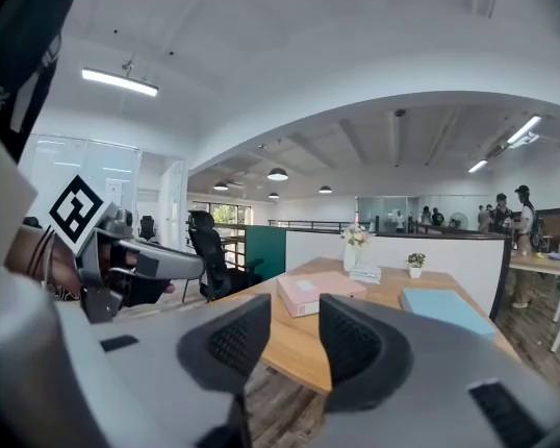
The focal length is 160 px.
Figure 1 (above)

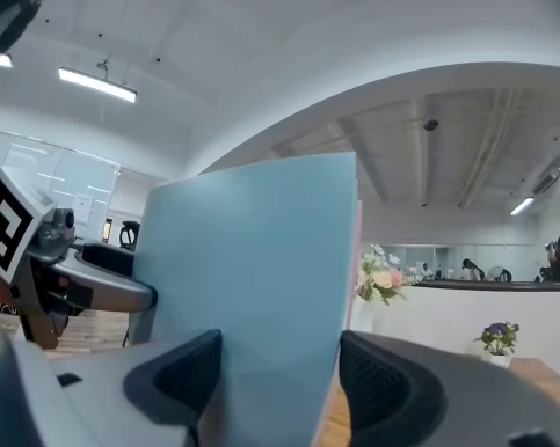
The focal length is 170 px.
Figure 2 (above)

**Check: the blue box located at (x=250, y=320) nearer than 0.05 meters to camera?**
No.

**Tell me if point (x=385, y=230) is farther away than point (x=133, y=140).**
Yes.

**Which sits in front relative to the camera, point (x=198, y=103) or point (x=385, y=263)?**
Point (x=385, y=263).

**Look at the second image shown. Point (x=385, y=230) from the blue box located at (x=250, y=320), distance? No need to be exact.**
6.2 meters.

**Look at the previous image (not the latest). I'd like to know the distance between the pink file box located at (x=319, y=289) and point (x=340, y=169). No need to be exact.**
6.4 meters.

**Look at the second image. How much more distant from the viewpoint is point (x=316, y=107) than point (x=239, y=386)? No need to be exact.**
1.1 meters.

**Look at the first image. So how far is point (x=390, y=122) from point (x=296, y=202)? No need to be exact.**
4.7 meters.

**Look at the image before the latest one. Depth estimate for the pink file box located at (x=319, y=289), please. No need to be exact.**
0.6 meters.

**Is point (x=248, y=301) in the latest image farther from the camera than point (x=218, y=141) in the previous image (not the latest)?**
No.

